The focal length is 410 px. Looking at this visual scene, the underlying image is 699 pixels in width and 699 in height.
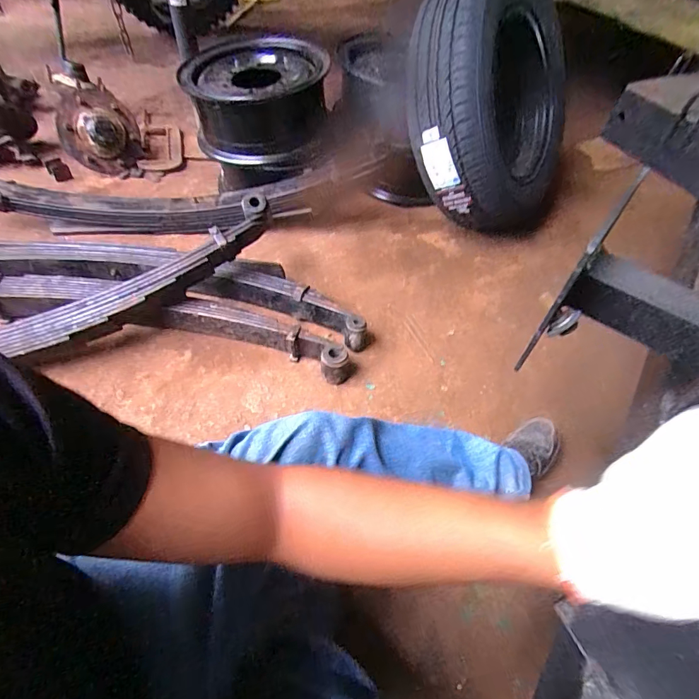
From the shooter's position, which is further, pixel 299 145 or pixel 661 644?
pixel 299 145

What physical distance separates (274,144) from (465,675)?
52.41 inches

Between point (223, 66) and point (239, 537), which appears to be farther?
point (223, 66)

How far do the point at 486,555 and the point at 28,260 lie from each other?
1.259 meters

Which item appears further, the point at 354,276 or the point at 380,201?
the point at 380,201

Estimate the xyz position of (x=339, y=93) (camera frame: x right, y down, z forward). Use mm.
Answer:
(-30, -754, 1276)

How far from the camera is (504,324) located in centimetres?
112.4

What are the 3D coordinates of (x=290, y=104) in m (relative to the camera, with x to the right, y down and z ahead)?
(-0.158, -0.654, 1.157)

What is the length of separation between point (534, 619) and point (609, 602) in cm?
61.1

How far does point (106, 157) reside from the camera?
1.381 meters

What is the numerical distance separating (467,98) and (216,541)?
104.1 cm

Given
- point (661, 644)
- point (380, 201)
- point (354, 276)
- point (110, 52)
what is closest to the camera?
point (661, 644)

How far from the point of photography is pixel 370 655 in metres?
0.704

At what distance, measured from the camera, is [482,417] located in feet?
3.130

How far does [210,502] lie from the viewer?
26.2 cm

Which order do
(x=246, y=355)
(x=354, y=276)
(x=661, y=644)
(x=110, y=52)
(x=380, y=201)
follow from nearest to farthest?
(x=661, y=644), (x=246, y=355), (x=354, y=276), (x=380, y=201), (x=110, y=52)

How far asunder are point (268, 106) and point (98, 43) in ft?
4.495

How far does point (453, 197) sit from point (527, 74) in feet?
1.236

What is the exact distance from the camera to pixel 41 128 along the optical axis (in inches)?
59.48

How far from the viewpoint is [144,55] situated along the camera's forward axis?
1.998 m

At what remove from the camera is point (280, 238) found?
124.9 cm

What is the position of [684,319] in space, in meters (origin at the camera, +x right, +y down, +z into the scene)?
(0.323, -0.028, 0.396)

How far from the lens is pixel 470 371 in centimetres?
102.7
